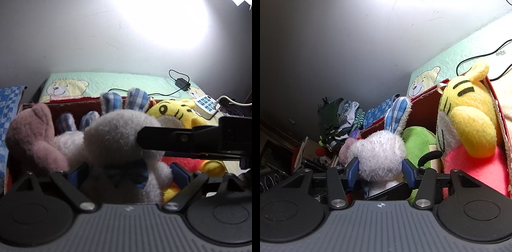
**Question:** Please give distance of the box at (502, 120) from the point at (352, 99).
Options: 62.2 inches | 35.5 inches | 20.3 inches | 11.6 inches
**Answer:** 35.5 inches

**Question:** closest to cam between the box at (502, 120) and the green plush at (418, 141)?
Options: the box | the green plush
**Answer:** the box

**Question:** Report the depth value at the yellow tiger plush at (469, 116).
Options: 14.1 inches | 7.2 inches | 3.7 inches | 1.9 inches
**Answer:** 3.7 inches

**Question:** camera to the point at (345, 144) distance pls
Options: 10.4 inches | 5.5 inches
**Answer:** 10.4 inches

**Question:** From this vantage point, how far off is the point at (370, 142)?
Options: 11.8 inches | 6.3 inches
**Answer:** 6.3 inches

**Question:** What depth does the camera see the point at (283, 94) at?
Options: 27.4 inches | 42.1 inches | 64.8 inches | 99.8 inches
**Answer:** 42.1 inches

